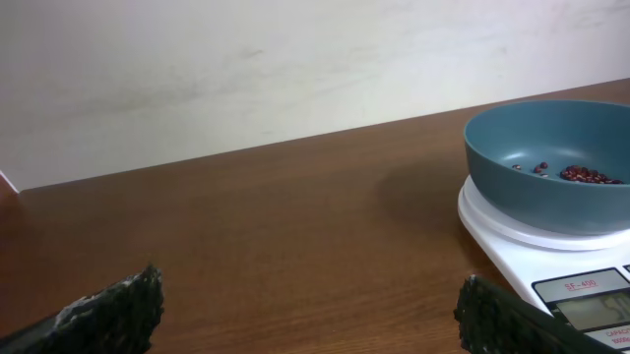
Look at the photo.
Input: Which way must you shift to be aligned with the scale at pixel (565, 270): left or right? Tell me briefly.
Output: I'm going with right.
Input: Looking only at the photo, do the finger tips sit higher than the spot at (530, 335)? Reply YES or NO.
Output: YES.
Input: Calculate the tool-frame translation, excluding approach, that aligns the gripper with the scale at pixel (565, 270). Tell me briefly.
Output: Go 202 mm to the right and 107 mm down.
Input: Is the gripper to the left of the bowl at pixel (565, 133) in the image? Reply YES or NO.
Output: YES
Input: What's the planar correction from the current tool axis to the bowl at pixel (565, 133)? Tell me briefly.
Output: You'd move 271 mm to the right and 35 mm down.
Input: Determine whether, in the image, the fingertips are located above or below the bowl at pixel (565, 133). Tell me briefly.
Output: The fingertips appear below the bowl at pixel (565, 133) in the image.
